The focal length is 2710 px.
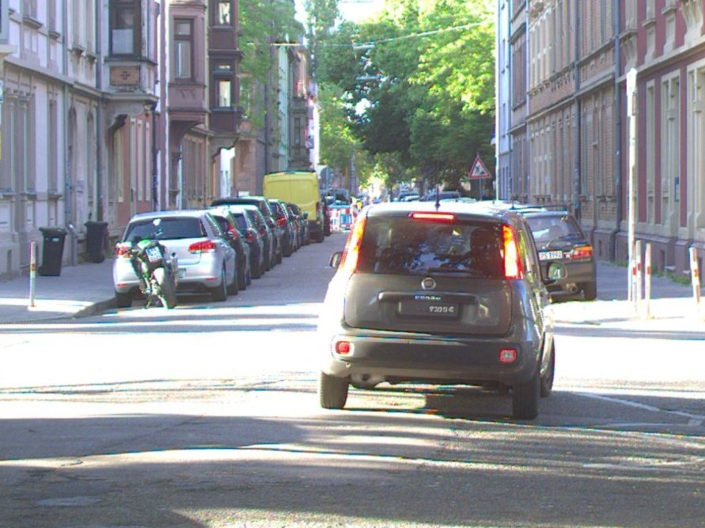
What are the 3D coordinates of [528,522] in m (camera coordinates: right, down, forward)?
(0.87, 1.26, 13.29)

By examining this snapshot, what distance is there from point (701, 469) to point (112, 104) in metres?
47.2

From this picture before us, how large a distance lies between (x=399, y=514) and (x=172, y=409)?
6406 mm

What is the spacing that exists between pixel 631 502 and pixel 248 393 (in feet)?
24.3

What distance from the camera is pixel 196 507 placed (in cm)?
1356

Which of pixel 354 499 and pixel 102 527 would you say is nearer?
pixel 102 527

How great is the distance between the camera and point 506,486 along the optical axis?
49.2 ft

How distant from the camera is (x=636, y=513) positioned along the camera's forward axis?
1385 centimetres

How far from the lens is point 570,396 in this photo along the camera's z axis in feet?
71.8

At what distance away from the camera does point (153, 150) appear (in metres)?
73.1

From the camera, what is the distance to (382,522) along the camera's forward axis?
42.6 ft

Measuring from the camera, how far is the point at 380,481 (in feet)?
48.9

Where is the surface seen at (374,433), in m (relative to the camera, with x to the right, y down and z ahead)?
(0.14, 1.10, 17.65)

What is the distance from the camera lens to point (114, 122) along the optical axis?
63.1 metres

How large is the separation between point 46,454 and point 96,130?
44.5 meters

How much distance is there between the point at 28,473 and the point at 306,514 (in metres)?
2.46

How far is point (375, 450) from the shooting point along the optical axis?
1654 cm

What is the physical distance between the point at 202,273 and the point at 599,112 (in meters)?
32.5

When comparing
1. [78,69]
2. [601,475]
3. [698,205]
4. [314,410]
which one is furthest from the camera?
[78,69]

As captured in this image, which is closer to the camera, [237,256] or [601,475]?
[601,475]

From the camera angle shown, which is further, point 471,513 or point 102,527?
point 471,513

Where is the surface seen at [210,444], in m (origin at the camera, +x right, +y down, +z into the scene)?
(-0.87, 1.10, 16.76)

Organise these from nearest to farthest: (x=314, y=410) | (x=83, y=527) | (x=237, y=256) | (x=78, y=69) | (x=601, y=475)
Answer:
(x=83, y=527) < (x=601, y=475) < (x=314, y=410) < (x=237, y=256) < (x=78, y=69)
